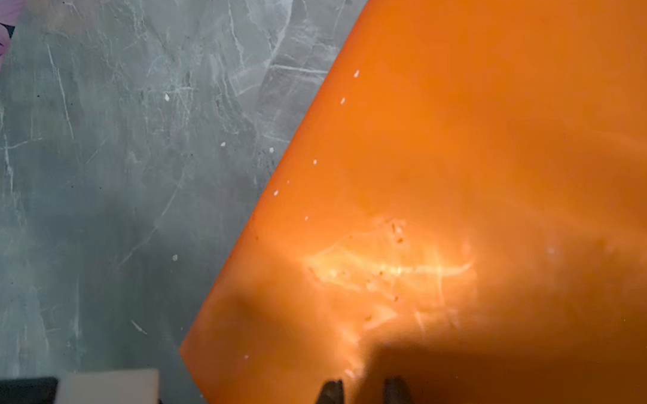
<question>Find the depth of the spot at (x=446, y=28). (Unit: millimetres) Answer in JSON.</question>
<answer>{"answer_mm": 90}</answer>
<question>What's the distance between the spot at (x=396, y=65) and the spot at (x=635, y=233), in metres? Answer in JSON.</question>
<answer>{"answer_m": 0.061}</answer>
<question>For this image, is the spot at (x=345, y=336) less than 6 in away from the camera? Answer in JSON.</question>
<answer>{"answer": true}</answer>
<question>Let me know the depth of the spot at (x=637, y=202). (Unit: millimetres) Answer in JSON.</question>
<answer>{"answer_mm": 68}</answer>
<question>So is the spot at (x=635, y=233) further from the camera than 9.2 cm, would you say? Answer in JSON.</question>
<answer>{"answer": false}</answer>
